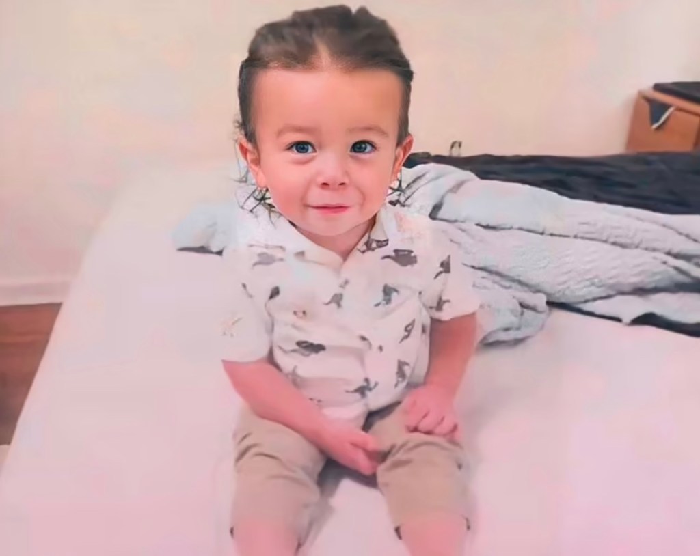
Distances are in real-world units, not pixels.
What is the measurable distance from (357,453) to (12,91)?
155 cm

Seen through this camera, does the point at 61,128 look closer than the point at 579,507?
No

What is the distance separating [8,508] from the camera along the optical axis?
30.6 inches

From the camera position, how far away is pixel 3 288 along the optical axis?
2.14m

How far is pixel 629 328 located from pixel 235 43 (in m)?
1.29

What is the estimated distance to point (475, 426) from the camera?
0.92 m

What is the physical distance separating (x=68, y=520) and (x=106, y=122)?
1.47 m

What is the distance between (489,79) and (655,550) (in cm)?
165

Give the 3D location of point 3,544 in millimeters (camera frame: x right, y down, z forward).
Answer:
(-314, 241, 736)

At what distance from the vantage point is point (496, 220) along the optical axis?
1.27 m

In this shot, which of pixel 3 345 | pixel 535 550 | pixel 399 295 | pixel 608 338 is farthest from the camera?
pixel 3 345

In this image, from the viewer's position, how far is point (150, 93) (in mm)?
2039

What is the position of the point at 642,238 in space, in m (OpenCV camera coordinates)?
(0.44, -0.06, 1.22)

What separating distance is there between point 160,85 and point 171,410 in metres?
1.30

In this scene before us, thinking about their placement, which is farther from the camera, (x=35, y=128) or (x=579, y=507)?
(x=35, y=128)

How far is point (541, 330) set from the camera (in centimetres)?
113

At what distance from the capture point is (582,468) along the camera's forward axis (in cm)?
85

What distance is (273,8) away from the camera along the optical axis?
2.01 m

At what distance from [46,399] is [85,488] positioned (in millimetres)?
172

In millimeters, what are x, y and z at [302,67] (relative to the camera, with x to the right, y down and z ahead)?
(-44, -195, 755)

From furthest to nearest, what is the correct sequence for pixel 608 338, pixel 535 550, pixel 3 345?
pixel 3 345 → pixel 608 338 → pixel 535 550

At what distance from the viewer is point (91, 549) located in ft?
2.39

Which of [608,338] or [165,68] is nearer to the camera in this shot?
[608,338]
